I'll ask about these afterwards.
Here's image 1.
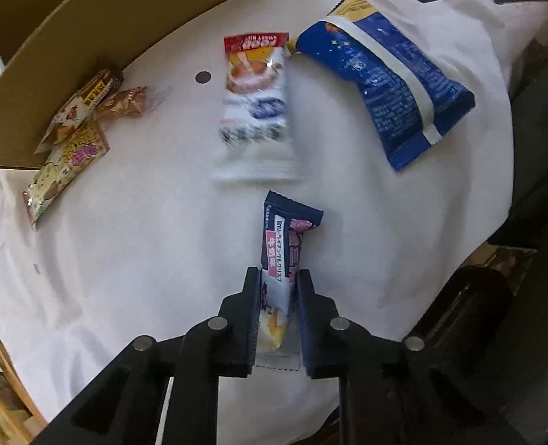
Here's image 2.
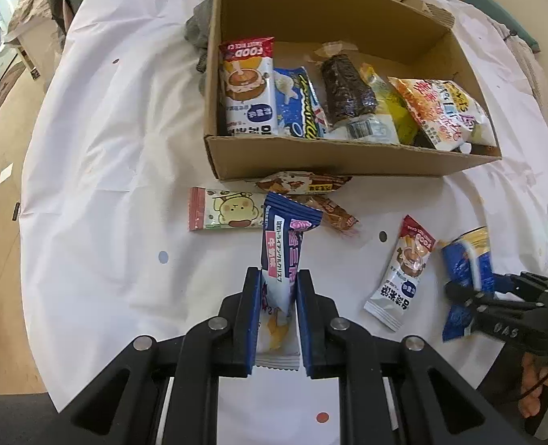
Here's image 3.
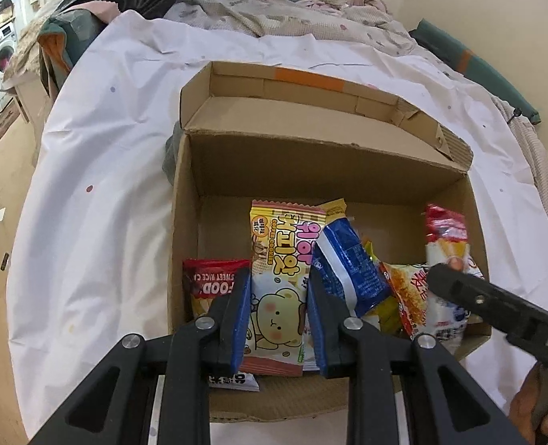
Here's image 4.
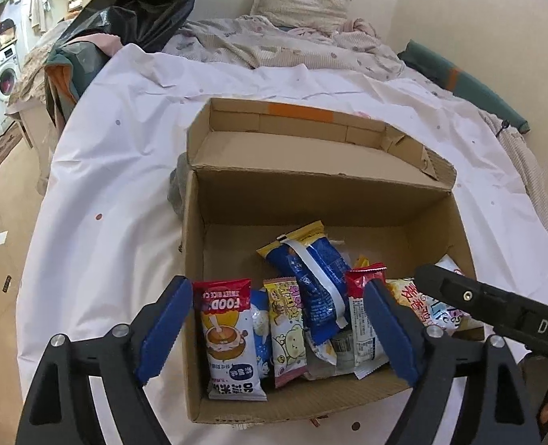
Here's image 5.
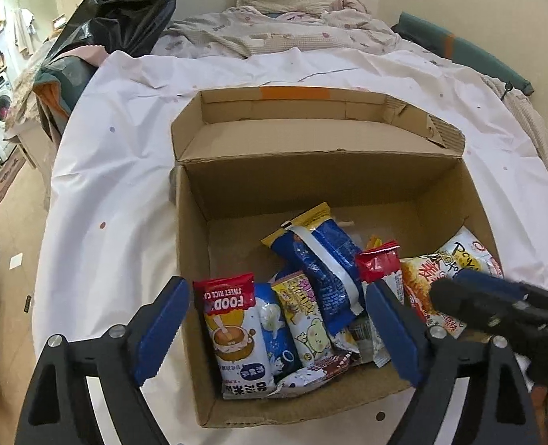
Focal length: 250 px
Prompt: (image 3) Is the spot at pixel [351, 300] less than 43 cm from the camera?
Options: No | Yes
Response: Yes

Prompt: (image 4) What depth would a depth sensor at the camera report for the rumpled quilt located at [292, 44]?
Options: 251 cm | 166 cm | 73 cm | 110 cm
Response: 73 cm

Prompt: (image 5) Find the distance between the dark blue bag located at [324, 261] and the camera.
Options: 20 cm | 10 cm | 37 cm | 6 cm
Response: 20 cm

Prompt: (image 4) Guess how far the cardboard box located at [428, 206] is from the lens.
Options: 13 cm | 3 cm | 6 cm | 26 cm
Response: 26 cm

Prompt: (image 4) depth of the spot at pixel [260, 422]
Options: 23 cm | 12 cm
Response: 12 cm

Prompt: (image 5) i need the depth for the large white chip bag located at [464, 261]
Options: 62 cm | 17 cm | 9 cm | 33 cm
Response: 17 cm

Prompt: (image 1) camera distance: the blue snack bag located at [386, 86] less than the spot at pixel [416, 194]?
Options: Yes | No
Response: Yes

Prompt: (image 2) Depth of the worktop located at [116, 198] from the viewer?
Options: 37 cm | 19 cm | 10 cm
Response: 19 cm

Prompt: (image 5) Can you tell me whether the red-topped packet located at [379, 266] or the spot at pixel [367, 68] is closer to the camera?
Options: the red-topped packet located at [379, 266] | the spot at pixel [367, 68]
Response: the red-topped packet located at [379, 266]

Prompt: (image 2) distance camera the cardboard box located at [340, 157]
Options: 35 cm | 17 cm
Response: 17 cm

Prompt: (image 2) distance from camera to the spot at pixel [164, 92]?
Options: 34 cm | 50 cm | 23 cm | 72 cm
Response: 23 cm

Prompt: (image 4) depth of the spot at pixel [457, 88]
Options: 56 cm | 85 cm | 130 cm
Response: 85 cm

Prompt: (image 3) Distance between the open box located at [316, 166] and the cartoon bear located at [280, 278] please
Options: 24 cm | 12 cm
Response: 12 cm

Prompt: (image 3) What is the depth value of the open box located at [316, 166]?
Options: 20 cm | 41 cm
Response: 20 cm

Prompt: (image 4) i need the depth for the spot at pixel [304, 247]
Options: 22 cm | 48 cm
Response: 22 cm

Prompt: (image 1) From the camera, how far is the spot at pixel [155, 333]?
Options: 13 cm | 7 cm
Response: 13 cm

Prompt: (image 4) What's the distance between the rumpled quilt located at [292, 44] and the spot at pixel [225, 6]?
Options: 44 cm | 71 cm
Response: 71 cm

